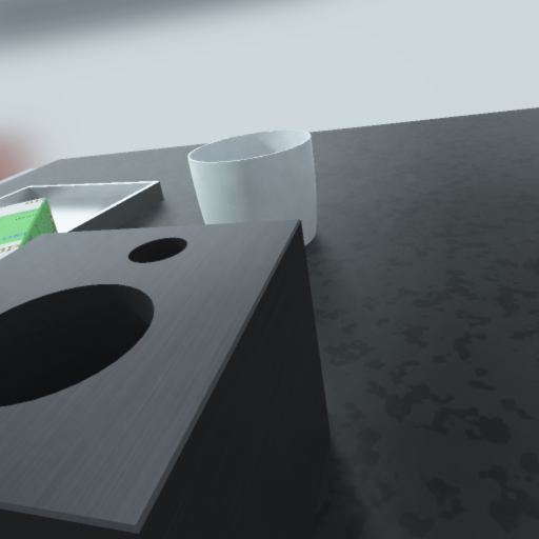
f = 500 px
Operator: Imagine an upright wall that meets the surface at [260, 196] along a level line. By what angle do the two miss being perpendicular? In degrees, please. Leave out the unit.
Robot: 88
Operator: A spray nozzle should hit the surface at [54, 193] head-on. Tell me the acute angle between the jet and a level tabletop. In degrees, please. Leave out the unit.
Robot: 2
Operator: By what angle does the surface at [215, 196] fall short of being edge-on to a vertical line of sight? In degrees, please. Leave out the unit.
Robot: 2
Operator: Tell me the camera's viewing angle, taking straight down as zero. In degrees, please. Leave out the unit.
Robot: 64
